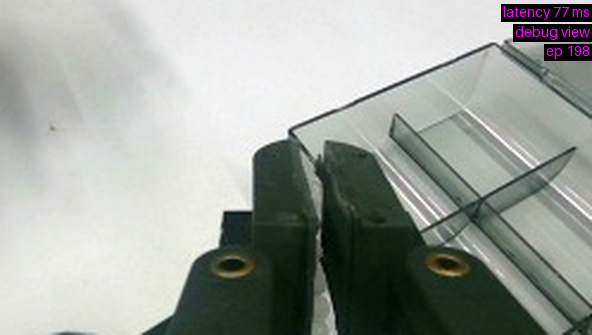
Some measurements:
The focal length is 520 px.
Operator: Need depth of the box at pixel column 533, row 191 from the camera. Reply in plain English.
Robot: I'd estimate 10.0 in.
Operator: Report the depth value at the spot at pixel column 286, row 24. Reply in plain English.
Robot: 13.6 in.
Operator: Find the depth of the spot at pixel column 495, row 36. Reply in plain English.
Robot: 13.3 in, roughly.
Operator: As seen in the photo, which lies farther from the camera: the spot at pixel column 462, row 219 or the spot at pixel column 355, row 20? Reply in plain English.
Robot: The spot at pixel column 355, row 20 is the more distant one.
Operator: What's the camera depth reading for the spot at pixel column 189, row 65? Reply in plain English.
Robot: Maybe 12.5 in.
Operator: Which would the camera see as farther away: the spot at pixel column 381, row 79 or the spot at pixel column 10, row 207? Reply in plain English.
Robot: The spot at pixel column 381, row 79 is further.
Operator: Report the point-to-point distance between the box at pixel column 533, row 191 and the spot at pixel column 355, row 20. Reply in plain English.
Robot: Around 6.4 in, point to point.
